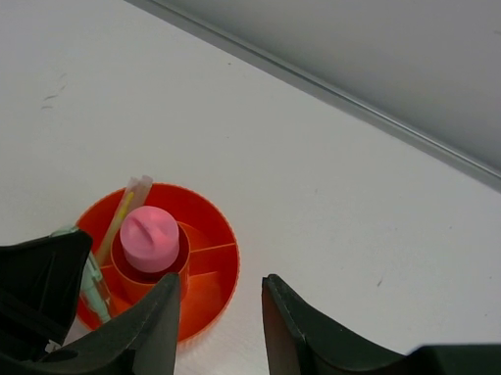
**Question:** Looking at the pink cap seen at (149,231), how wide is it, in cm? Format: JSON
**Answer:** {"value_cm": 4.0}

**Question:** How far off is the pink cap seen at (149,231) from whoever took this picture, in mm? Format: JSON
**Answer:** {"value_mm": 265}

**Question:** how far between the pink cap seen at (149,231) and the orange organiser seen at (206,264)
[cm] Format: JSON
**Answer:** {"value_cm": 11.0}

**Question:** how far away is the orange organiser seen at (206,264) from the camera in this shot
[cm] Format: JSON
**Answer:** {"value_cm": 36.4}

